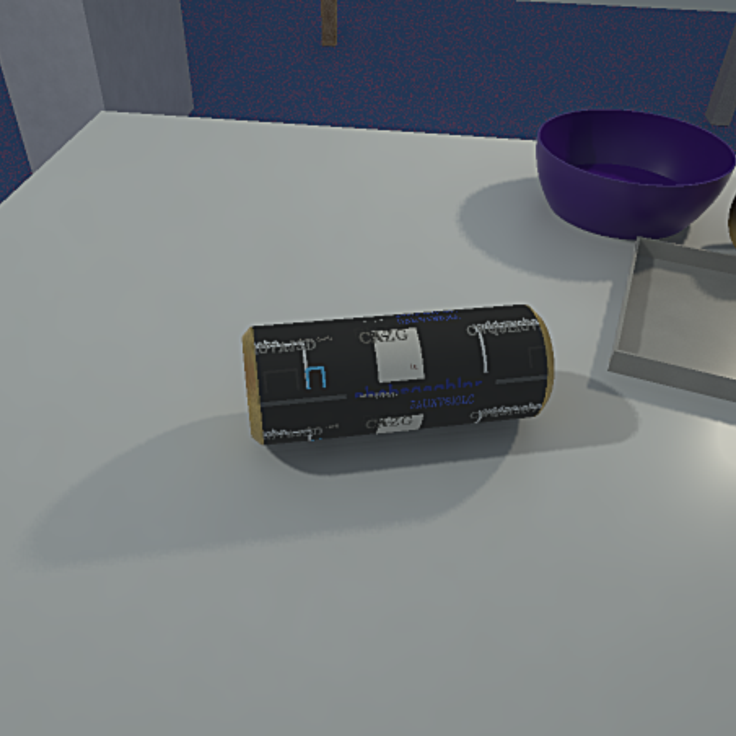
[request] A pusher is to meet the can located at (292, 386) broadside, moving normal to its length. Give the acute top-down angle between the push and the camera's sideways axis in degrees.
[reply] 78 degrees
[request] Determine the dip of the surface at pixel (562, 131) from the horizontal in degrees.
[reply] 81 degrees
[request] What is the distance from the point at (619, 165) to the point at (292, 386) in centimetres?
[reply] 38.0 cm
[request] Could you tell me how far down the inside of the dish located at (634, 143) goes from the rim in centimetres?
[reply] 3.7 cm
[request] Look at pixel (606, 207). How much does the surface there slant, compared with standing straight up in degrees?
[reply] 16 degrees
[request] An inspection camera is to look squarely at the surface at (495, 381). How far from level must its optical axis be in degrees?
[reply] 23 degrees
